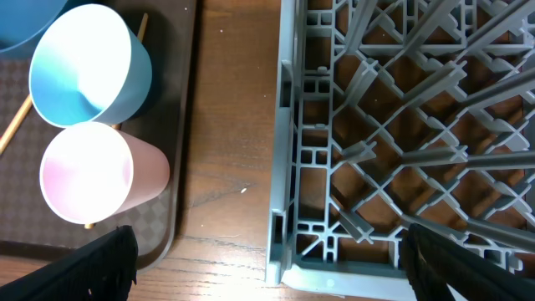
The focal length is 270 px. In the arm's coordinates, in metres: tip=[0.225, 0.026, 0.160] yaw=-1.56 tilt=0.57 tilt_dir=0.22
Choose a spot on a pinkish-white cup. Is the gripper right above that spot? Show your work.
Pinkish-white cup: at (104, 170)
Where the gripper would land: (281, 219)
Error right in the image ≈ -0.170 m
Error up in the image ≈ 0.034 m
Image right, in the arm's axes = (cos(yaw), sin(yaw)) = (cos(-1.56), sin(-1.56)) = (0.011, -1.000)
Image up, in the arm's axes = (-sin(yaw), cos(yaw)) = (1.000, 0.011)
Move = error right × image right + error up × image up = -0.170 × (0.011, -1.000) + 0.034 × (1.000, 0.011) = (0.032, 0.170) m
Target = tip + move = (0.225, 0.026) + (0.032, 0.170) = (0.257, 0.196) m
Distance to move = √(0.032² + 0.170²) = 0.173 m
Lined up (within 0.02 m)? 0.173 ≥ 0.02, so no
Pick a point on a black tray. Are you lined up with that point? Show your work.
Black tray: at (39, 237)
Where the gripper would land: (281, 219)
Error right in the image ≈ -0.271 m
Error up in the image ≈ -0.036 m
Image right, in the arm's axes = (cos(yaw), sin(yaw)) = (cos(-1.56), sin(-1.56)) = (0.011, -1.000)
Image up, in the arm's axes = (-sin(yaw), cos(yaw)) = (1.000, 0.011)
Move = error right × image right + error up × image up = -0.271 × (0.011, -1.000) + (-0.036) × (1.000, 0.011) = (-0.039, 0.271) m
Target = tip + move = (0.225, 0.026) + (-0.039, 0.271) = (0.186, 0.297) m
Distance to move = √((-0.039)² + 0.271²) = 0.274 m
Lined up (within 0.02 m)? 0.274 ≥ 0.02, so no
